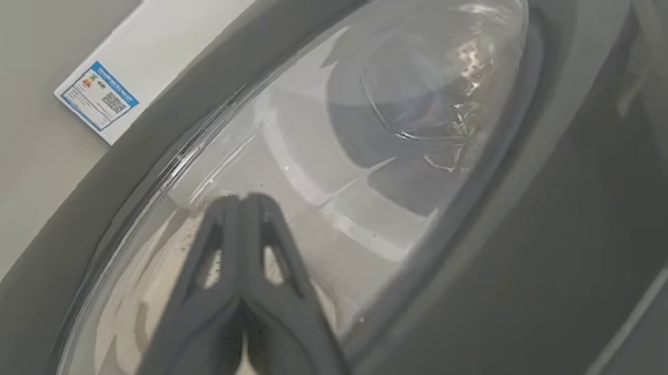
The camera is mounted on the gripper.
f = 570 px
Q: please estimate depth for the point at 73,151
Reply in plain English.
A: Depth: 66.2 cm.
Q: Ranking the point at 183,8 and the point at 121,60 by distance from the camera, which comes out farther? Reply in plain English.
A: Looks like the point at 121,60.
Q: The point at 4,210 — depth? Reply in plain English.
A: It's 59.5 cm away.
